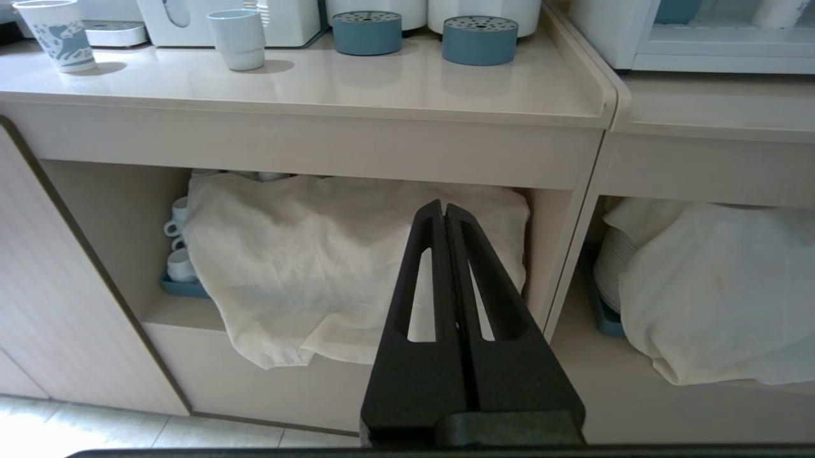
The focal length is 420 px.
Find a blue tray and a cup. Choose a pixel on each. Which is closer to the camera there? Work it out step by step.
Blue tray: at (607, 317), depth ~ 85.0 cm
Cup: at (236, 24), depth ~ 59.3 cm
Comparison: 59.3 < 85.0
Closer: cup
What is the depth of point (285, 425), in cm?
109.3
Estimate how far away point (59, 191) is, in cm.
68.2
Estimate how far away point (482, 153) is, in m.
0.54
